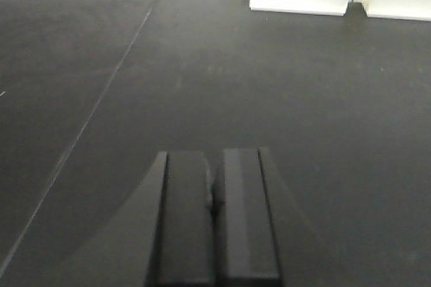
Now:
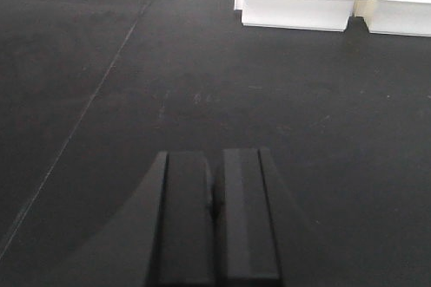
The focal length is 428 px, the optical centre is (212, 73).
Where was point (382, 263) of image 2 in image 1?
[371, 197]
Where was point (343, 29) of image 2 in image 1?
[343, 13]
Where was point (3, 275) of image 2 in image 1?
[51, 201]
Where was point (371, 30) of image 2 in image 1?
[368, 14]
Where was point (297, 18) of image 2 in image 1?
[301, 3]
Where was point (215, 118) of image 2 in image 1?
[226, 86]
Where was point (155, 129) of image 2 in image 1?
[173, 94]
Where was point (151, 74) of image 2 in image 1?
[168, 49]
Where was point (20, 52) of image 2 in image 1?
[49, 30]
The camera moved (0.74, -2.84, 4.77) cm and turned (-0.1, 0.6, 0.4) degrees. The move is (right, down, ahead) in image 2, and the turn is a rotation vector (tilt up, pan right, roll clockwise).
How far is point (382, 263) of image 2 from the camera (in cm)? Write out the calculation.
In image 1: (371, 197)
Lens distortion: small
With the camera's turn undone = (371, 197) rotated by (0.1, -0.6, -0.4) degrees = (367, 195)
Shift in y = 195 - 263 = -68 px
Pixels from centre = 195 - 73 = 122 px
Depth = (focal length × move down - pixels from centre × move ahead) / shift = (428 × (-2.84) - 122 × 4.77) / (-68) = (-1215.52 - 581.94) / (-68) = -1797.46 / (-68) = 26.4 cm
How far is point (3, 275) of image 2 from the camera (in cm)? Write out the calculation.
In image 1: (51, 201)
Lens distortion: small
With the camera's turn undone = (51, 201) rotated by (0.1, -0.6, -0.4) degrees = (47, 202)
Shift in y = 202 - 275 = -73 px
Pixels from centre = 202 - 73 = 129 px
Depth = (focal length × move down - pixels from centre × move ahead) / shift = (428 × (-2.84) - 129 × 4.77) / (-73) = (-1215.52 - 615.33) / (-73) = -1830.85 / (-73) = 25.1 cm
